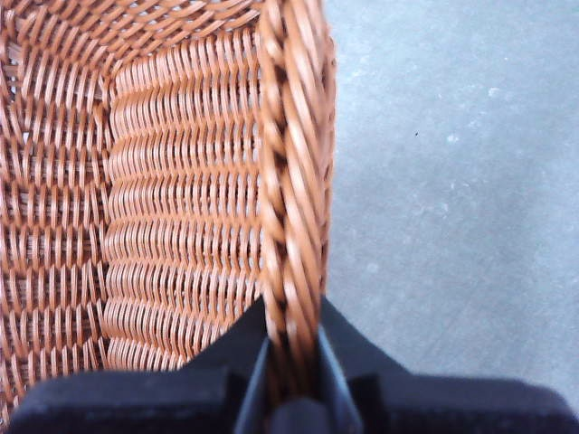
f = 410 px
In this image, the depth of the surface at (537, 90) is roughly 0.48 m.
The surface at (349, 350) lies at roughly 0.09 m from the camera.
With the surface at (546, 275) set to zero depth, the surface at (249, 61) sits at -0.21 m.
